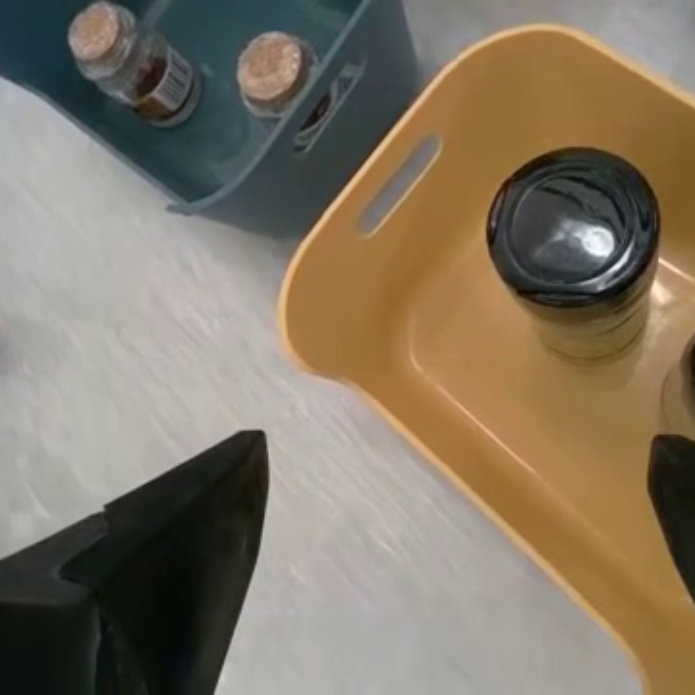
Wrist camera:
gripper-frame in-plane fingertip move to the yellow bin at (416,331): left 0.2 in, down 1.3 in
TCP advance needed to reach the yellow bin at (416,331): 6.5 in
